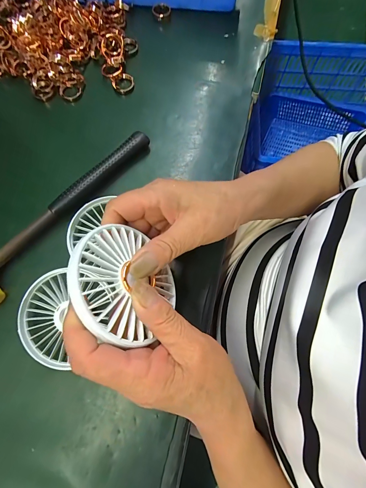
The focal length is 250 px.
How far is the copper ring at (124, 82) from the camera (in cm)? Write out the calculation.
Opposite edges: (111, 83), (134, 83)
Actual size ~ 2.9 cm
Size in pixels = 134 - 111 = 23 px
Depth = focal length * actual size / size in pixels = 250 * 2.9 / 23 = 31.5 cm
